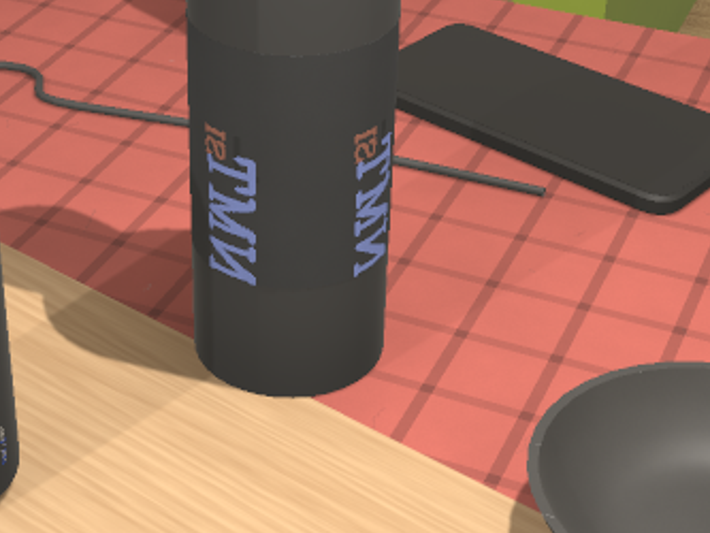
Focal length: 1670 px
From the camera, how far is the phone seen at column 568, row 118? Tell me briefly. Depth: 64.2 centimeters.
Has the surface at column 18, row 150 got more than 30 centimeters of space between it and the camera? yes
what depth is the surface at column 352, row 103 at
Tell me briefly. Approximately 45.7 centimeters.
Which of the surface at column 544, row 487 and the surface at column 152, row 45 is the camera farther from? Tell me briefly. The more distant is the surface at column 152, row 45.
checking depth order, the surface at column 450, row 169 or the surface at column 361, row 169 nearer the camera? Tell me briefly. Pretty sure it's the surface at column 361, row 169.
Does the surface at column 427, row 241 sit beyond the 100 centimeters mark from the camera? no
